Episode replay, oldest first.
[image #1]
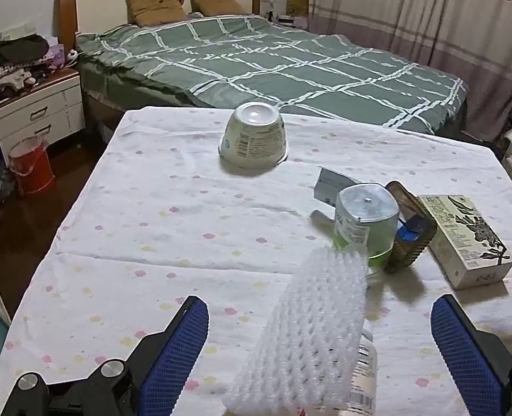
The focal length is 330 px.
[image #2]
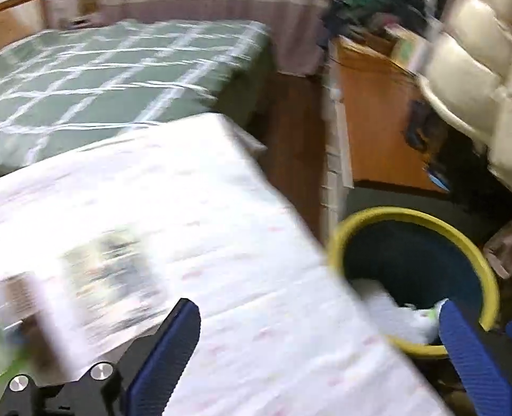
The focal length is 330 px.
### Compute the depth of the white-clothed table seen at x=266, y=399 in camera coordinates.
0.2 m

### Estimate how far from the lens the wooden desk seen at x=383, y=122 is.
1.0 m

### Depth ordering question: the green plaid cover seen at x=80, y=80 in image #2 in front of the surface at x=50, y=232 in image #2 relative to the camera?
no

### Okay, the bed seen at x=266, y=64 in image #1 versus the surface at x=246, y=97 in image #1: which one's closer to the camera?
the surface at x=246, y=97 in image #1

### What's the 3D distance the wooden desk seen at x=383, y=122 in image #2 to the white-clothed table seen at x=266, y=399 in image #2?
0.9 m

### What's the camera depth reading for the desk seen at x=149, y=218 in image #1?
0.3 m

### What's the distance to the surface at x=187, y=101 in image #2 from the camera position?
1.0 m

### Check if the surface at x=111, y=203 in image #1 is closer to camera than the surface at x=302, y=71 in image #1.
yes

